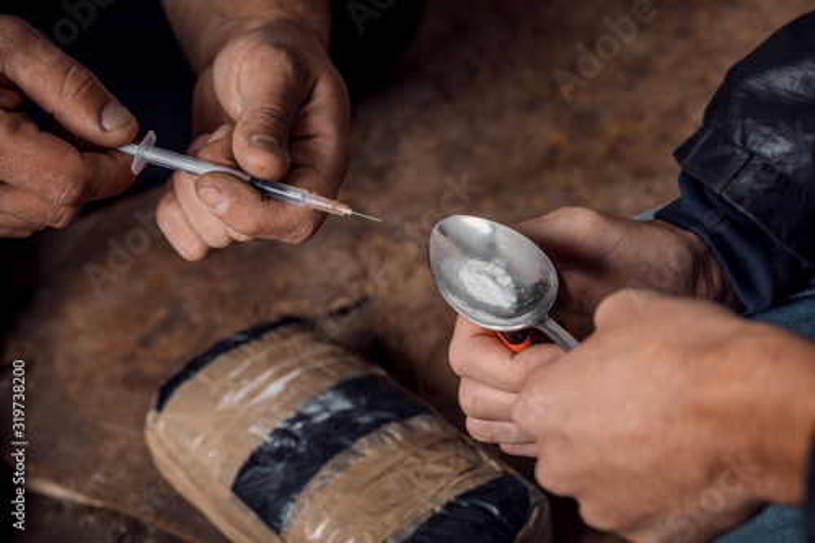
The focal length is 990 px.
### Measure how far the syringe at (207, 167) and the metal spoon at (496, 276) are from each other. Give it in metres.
0.137 m

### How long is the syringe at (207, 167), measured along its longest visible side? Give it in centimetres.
12.0 cm

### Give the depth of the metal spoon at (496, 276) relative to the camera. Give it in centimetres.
41.9 cm

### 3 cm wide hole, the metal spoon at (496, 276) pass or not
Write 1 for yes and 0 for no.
0

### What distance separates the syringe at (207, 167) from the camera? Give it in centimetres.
43.9 cm

